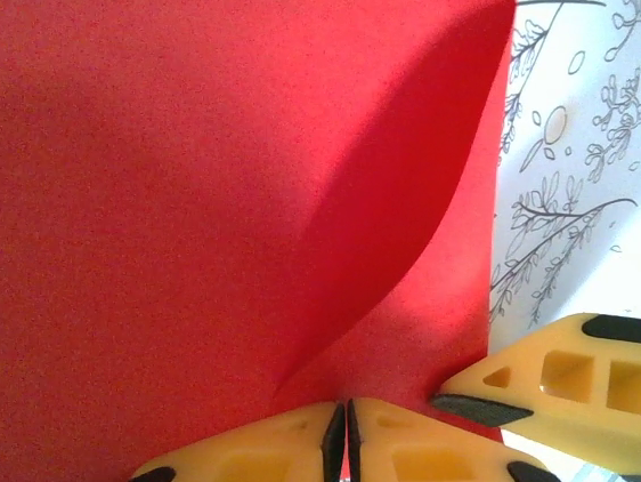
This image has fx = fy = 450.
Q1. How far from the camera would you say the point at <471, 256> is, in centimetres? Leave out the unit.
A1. 9.9

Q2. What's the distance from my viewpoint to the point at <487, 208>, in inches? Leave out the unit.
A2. 3.8

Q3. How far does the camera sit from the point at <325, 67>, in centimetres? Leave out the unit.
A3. 6.1

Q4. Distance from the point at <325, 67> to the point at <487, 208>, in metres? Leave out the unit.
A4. 0.053

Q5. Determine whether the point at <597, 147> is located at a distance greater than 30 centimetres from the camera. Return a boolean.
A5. false

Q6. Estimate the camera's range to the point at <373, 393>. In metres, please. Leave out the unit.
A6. 0.094

